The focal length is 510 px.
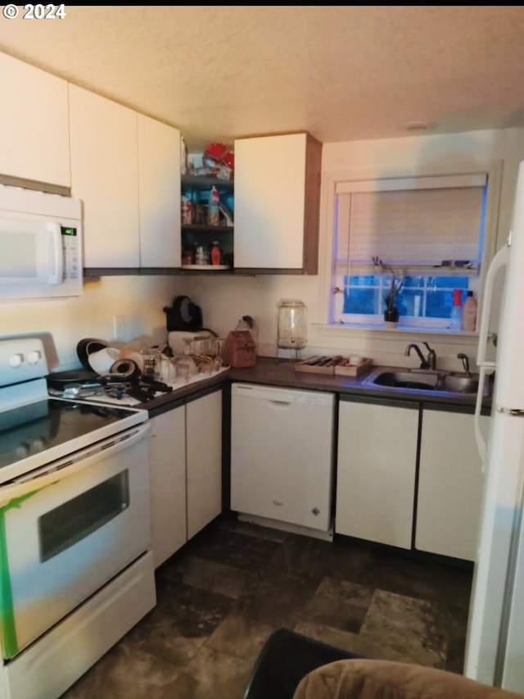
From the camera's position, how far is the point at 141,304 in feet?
10.1

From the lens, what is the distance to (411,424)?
2477mm

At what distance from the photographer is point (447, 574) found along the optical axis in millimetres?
2520

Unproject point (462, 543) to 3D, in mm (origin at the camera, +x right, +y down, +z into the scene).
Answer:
(959, 929, 2463)

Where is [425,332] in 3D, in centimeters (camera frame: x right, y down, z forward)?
(92, -10, 290)

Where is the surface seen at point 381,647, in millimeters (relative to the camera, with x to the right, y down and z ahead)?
(470, 1176, 2029)

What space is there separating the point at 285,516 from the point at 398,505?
620 millimetres

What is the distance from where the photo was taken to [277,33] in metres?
1.62

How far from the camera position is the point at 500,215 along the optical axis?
2.70m

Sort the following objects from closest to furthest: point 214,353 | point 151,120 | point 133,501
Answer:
point 133,501, point 151,120, point 214,353

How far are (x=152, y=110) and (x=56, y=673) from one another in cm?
237

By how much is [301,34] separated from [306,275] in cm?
161

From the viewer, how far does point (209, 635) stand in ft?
6.82

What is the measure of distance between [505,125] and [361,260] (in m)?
1.00

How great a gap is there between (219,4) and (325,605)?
2.30 metres

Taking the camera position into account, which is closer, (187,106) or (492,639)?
(492,639)

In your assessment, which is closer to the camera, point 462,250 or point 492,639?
point 492,639

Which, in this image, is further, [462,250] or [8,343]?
[462,250]

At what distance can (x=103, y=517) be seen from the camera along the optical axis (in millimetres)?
1928

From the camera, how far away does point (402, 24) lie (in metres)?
1.56

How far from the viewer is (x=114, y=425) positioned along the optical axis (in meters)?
1.93

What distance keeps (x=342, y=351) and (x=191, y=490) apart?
124cm

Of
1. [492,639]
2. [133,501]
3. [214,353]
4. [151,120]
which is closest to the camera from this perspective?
[492,639]
